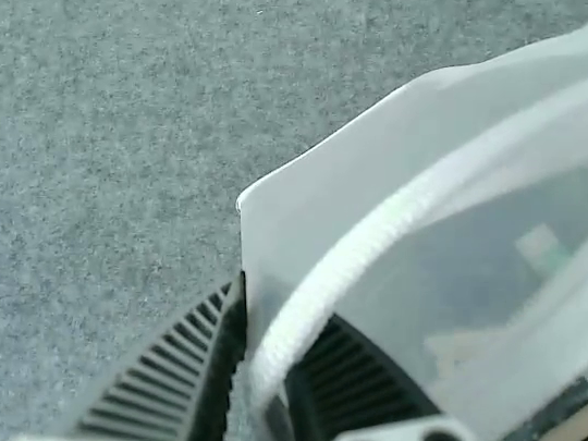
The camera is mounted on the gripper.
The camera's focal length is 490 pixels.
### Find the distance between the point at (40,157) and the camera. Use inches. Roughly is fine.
14

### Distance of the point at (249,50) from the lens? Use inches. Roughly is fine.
14

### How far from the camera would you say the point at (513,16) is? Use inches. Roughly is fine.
13

